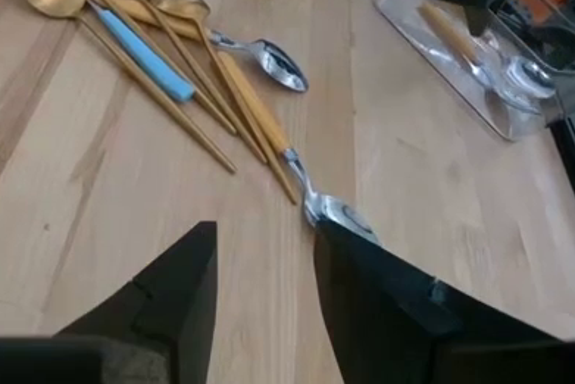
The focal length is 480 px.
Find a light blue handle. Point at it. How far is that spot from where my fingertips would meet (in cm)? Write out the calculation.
Where the fingertips would meet: at (266, 237), depth ~ 10.9 cm
Light blue handle: at (178, 89), depth ~ 32.7 cm
Ahead = object depth - fingertip depth = 32.7 - 10.9 = 21.8 cm
Right of the fingertips ~ -3.9 cm
Down from the fingertips ~ -6.4 cm
Straight-line distance = sqrt(ahead**2 + right**2 + down**2) = sqrt(21.8**2 + (-3.9)**2 + (-6.4)**2) = 23.1 cm
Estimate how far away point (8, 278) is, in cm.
22.6
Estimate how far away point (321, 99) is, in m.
0.41
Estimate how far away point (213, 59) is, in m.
0.36
